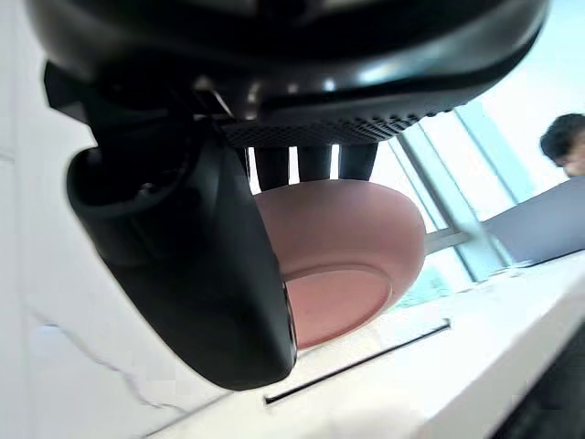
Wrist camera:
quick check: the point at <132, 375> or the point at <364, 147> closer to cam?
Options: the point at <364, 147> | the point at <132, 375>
the point at <364, 147>
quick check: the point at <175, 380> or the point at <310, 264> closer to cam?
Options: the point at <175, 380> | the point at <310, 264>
the point at <310, 264>
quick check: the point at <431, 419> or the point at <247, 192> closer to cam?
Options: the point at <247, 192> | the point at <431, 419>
the point at <247, 192>
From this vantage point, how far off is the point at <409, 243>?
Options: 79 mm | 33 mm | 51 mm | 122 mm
122 mm
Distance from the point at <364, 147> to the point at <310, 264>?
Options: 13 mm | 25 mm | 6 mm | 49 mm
49 mm
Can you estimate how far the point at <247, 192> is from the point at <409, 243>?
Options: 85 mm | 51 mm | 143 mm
85 mm
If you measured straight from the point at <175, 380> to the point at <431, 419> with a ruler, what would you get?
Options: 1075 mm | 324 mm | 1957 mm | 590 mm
590 mm
